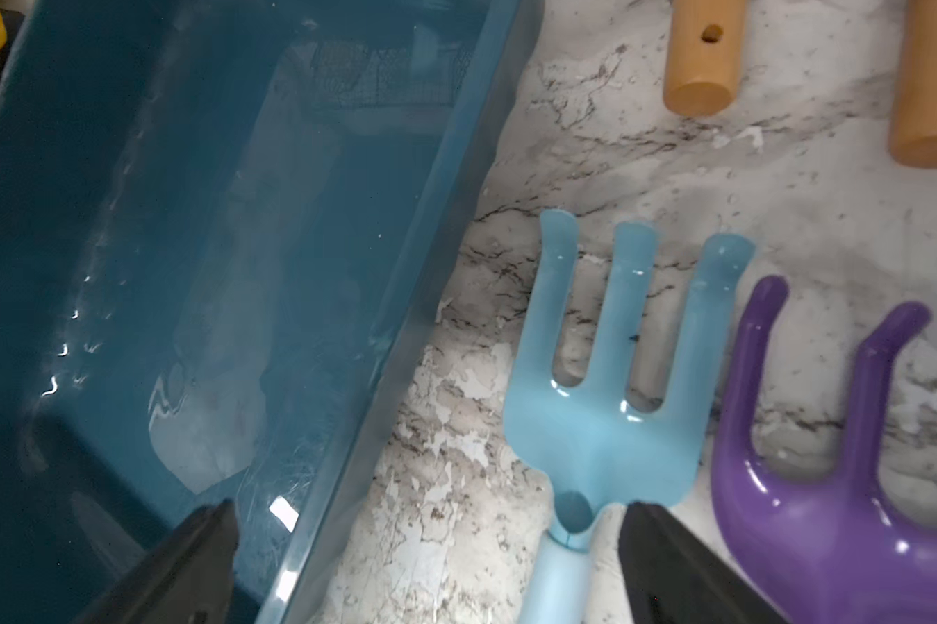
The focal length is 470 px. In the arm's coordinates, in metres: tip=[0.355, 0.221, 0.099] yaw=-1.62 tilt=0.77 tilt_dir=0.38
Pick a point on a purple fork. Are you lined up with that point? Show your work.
Purple fork: at (895, 591)
Where the gripper would land if it went straight down: (507, 466)
Offset right in the picture ≈ 0.107 m
Offset up in the picture ≈ -0.023 m
Picture right, in the arm's axes = (cos(yaw), sin(yaw)) = (cos(-1.62), sin(-1.62)) = (-0.049, -0.999)
Picture up, in the arm's axes = (-sin(yaw), cos(yaw)) = (0.999, -0.049)
Move = offset right · picture right + offset up · picture up = 0.107 · (-0.049, -0.999) + (-0.023) · (0.999, -0.049) = (-0.028, -0.106) m
Goal = tip + move = (0.355, 0.221) + (-0.028, -0.106) = (0.327, 0.115) m
Distance to move = √((-0.028)² + (-0.106)²) = 0.110 m
Lined up (within 0.02 m)? 0.110 ≥ 0.02, so no
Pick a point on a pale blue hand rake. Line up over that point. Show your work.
Pale blue hand rake: at (613, 454)
Where the gripper would land if it went straight down: (507, 466)
Offset right in the picture ≈ 0.039 m
Offset up in the picture ≈ 0.007 m
Picture right, in the arm's axes = (cos(yaw), sin(yaw)) = (cos(-1.62), sin(-1.62)) = (-0.049, -0.999)
Picture up, in the arm's axes = (-sin(yaw), cos(yaw)) = (0.999, -0.049)
Move = offset right · picture right + offset up · picture up = 0.039 · (-0.049, -0.999) + 0.007 · (0.999, -0.049) = (0.005, -0.039) m
Goal = tip + move = (0.355, 0.221) + (0.005, -0.039) = (0.360, 0.182) m
Distance to move = √(0.005² + (-0.039)²) = 0.039 m
Lined up to begin with (within 0.02 m)? 0.039 ≥ 0.02, so no
